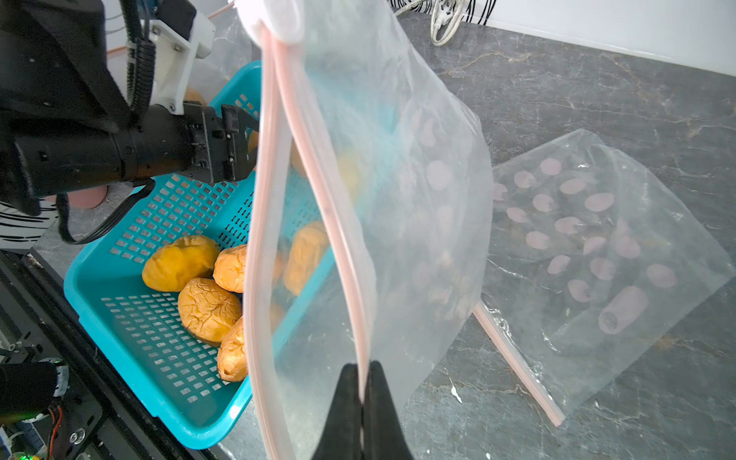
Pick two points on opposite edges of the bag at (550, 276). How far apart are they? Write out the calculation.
True span ≈ 27.8 cm
Edges: (487, 331), (660, 182)
Span in the image = √((660 - 487)² + (331 - 182)²) = 228 px
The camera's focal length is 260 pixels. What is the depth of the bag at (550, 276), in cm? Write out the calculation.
Depth = focal length · true span / span in the image = 260 · 27.8 / 228 = 31.7 cm
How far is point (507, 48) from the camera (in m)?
0.425
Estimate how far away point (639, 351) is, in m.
0.260
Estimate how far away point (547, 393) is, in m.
0.260
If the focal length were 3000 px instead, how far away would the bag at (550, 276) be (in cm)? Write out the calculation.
Depth = focal length · true span / span in the image = 3000 · 27.8 / 228 = 365.8 cm
